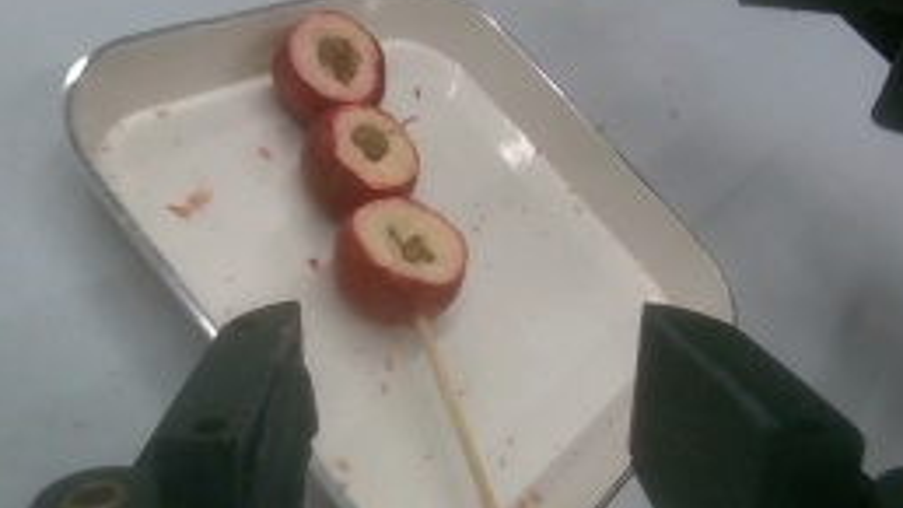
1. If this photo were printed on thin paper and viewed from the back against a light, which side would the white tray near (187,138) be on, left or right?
right
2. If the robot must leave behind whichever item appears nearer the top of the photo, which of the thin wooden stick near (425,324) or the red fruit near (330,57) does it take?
the thin wooden stick
